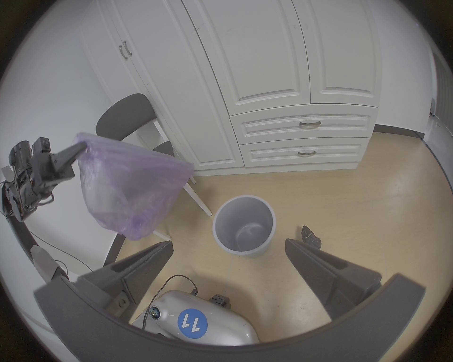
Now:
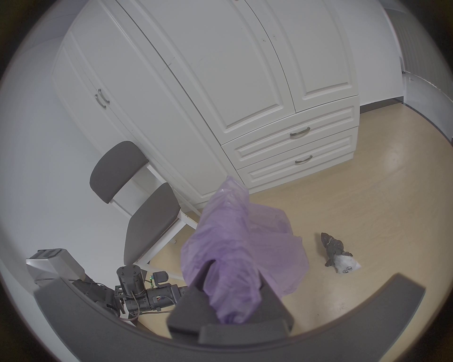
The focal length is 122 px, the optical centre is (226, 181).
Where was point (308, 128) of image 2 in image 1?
[319, 122]
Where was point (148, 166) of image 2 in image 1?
[155, 122]
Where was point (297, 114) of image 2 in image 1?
[312, 105]
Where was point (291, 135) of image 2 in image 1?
[300, 124]
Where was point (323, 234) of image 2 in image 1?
[304, 227]
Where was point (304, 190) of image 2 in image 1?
[299, 183]
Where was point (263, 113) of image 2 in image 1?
[277, 95]
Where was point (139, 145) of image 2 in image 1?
[151, 99]
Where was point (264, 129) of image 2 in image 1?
[275, 110]
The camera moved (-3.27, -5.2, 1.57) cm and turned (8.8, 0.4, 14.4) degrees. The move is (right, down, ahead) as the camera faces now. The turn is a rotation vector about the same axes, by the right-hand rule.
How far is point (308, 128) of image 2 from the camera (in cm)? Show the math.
In image 1: (319, 122)
Lens distortion: too large to triangulate
Estimated depth ≈ 50.3 cm
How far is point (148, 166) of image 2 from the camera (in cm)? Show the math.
In image 1: (155, 122)
Lens distortion: too large to triangulate
Estimated depth ≈ 65.9 cm
